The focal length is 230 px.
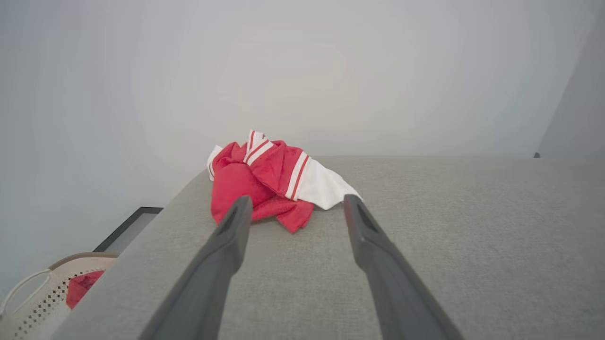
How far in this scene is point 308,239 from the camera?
0.920 feet

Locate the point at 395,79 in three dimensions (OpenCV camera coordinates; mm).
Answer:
(244, -213, 598)

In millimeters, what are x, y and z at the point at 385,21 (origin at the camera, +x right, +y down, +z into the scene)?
(197, -326, 533)

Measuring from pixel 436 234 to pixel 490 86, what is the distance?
1.757ft

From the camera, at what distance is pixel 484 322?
0.614 ft

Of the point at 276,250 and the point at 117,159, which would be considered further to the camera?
the point at 117,159

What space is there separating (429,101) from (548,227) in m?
0.435

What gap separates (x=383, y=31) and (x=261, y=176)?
47.4 cm

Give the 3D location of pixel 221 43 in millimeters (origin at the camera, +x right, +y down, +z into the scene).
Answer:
(-204, -307, 601)

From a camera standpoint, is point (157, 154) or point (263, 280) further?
point (157, 154)

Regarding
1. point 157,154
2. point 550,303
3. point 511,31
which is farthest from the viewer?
point 157,154

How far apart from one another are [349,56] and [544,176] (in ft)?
1.477

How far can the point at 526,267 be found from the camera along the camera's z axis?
0.220 meters

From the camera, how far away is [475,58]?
1.817 ft

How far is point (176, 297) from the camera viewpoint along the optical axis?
0.060 m

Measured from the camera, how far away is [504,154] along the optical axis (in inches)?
26.05

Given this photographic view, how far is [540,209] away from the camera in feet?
0.929

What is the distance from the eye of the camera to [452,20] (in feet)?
1.703

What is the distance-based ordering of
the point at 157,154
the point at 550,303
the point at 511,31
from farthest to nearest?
the point at 157,154 > the point at 511,31 > the point at 550,303

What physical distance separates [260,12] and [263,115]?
260mm

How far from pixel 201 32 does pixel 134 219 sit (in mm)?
842

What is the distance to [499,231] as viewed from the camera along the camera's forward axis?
0.856ft

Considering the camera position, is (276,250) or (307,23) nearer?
(276,250)
